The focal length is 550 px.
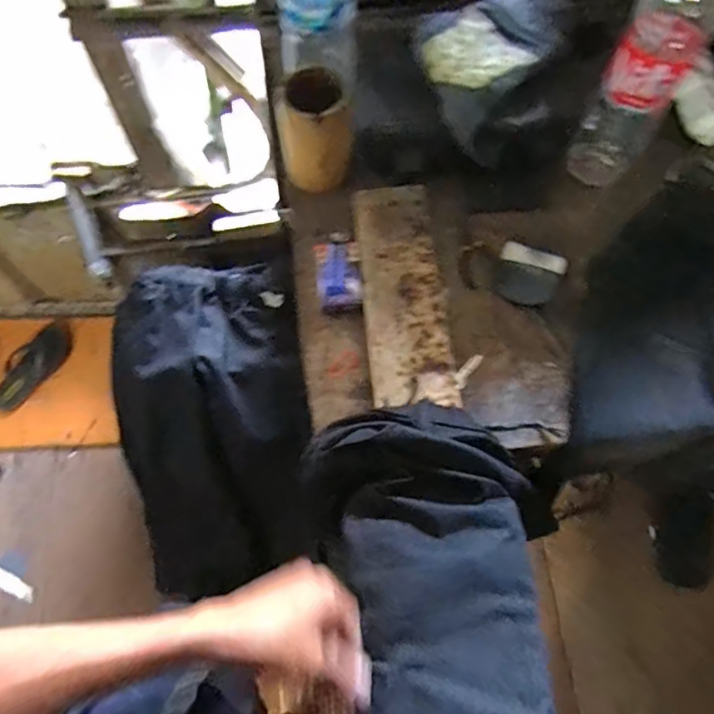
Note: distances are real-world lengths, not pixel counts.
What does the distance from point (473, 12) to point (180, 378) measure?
0.796 m

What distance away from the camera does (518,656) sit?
20.44 inches

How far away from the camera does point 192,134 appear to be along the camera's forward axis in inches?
46.04

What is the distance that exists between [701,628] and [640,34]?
1.280 m

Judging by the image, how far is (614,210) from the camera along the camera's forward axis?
2.497ft

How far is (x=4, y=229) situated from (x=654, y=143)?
4.466ft

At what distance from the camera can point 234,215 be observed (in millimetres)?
1228

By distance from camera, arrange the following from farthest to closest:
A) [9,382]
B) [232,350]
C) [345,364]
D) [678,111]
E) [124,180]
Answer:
1. [9,382]
2. [124,180]
3. [232,350]
4. [678,111]
5. [345,364]

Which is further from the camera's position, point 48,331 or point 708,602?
point 48,331

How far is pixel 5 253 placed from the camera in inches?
53.54

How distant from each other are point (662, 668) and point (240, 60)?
155.3 cm

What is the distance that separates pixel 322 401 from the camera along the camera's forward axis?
66.3 cm

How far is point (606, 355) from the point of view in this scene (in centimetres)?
66.7

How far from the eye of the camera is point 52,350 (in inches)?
58.90

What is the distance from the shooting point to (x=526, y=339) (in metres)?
0.691

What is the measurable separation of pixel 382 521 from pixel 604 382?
0.319 metres

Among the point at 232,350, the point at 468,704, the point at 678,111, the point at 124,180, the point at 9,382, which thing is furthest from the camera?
the point at 9,382

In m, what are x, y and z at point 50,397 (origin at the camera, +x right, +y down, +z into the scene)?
(-0.835, 0.110, 1.495)

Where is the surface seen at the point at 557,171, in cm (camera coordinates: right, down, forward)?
(27.4, -25.2, 74.8)

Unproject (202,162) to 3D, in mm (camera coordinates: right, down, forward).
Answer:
(-339, -427, 1207)

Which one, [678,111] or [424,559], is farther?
[678,111]

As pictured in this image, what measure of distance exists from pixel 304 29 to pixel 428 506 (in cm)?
57.1
